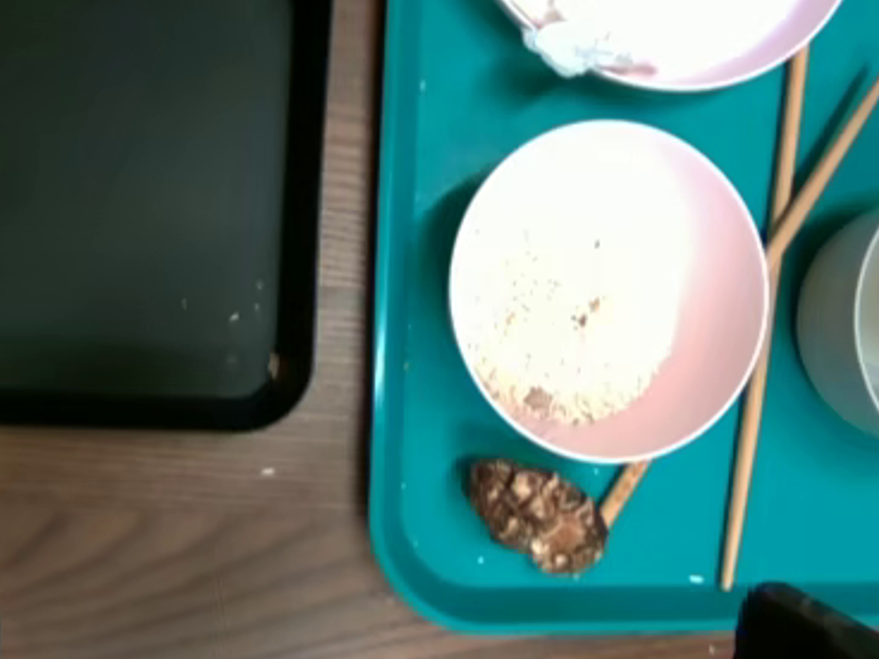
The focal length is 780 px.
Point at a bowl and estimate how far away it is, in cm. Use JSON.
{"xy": [600, 154], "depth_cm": 28.2}
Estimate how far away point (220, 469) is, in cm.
29.5
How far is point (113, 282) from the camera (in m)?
0.286
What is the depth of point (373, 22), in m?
0.308
